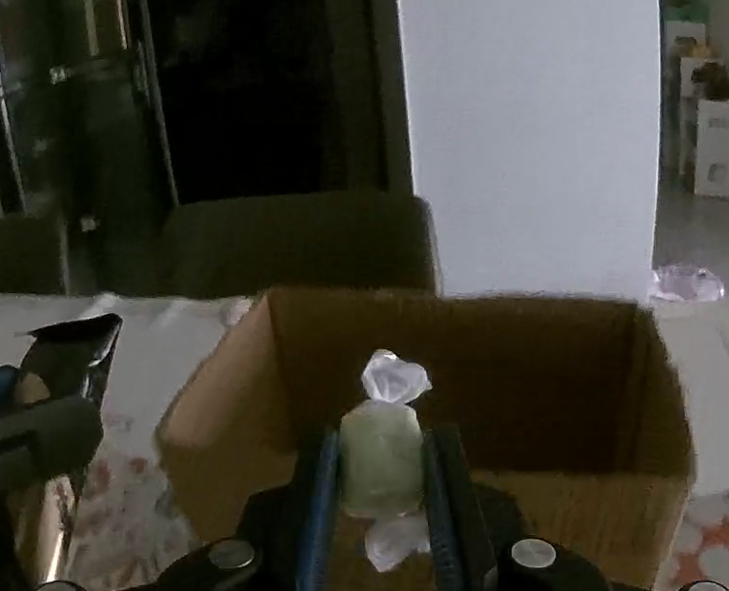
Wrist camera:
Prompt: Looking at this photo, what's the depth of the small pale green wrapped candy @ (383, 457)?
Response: ~0.4 feet.

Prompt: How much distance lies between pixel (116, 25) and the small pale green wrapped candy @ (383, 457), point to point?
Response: ~5.8 feet.

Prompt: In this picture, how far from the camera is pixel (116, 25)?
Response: ~4.9 feet.

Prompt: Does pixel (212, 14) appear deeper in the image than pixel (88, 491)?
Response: Yes.

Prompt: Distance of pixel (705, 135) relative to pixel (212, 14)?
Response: ~9.2 feet.

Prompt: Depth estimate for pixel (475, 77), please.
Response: ~4.1 feet.

